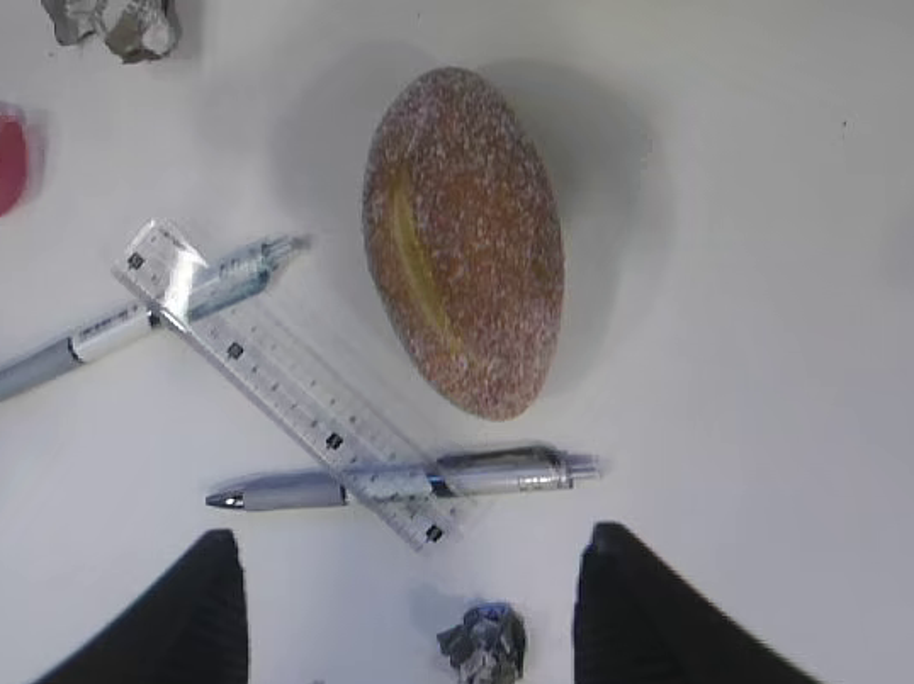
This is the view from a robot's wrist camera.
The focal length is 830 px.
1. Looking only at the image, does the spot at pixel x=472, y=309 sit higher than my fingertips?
yes
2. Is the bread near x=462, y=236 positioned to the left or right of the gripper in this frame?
right
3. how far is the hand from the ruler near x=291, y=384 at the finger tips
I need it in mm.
195 mm
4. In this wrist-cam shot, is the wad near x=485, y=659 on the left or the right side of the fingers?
right
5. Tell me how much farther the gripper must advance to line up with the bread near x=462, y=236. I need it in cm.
14 cm
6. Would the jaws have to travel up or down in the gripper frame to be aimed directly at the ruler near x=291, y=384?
down
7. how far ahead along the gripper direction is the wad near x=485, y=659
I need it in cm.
12 cm
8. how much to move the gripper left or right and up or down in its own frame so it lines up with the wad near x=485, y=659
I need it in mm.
right: 30 mm; down: 139 mm
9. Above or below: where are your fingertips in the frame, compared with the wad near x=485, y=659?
above
